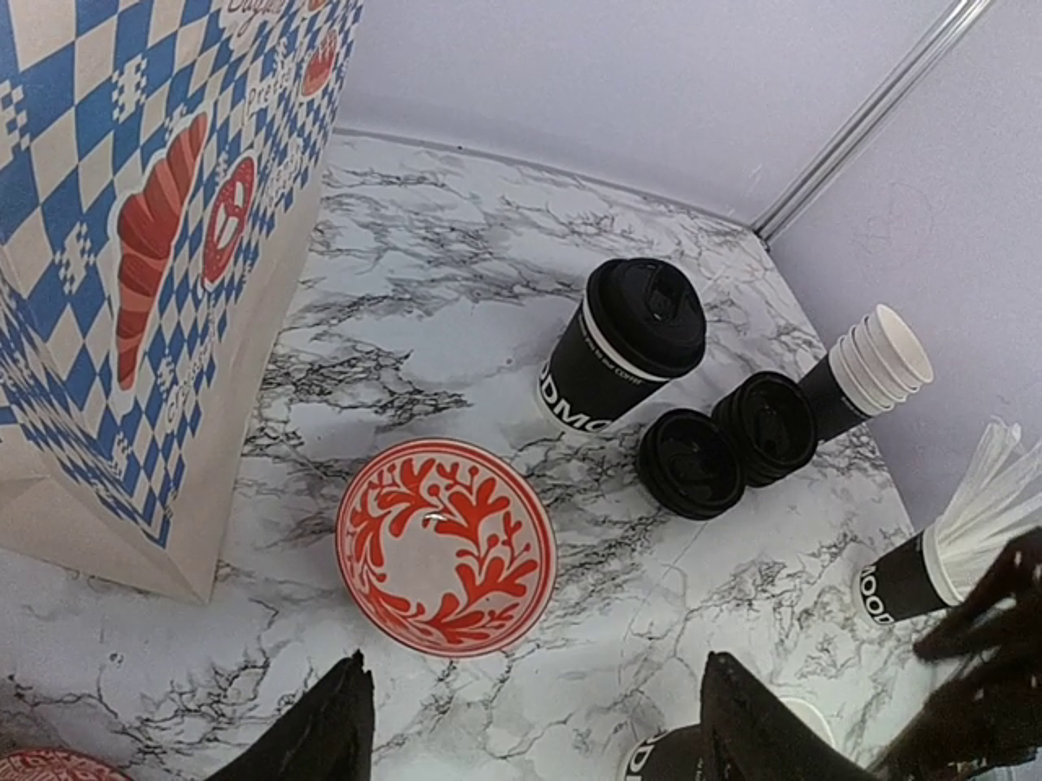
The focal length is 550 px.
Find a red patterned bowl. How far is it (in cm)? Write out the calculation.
Pixel: (446, 552)
Edges: (365, 468), (527, 630)
Size in the image = sqrt((527 - 365)^2 + (630 - 468)^2) = 229 px
Physical size: about 11.4 cm
Depth = focal length * physical size / size in the image = 550 * 11.4 / 229 = 27.4 cm
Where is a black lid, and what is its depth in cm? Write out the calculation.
Pixel: (645, 305)
Edges: (627, 261), (674, 377)
Size in the image = sqrt((674 - 627)^2 + (377 - 261)^2) = 125 px
Physical size: about 7.9 cm
Depth = focal length * physical size / size in the image = 550 * 7.9 / 125 = 34.8 cm
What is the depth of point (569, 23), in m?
0.487
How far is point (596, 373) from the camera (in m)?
0.346
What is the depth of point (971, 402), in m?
0.567
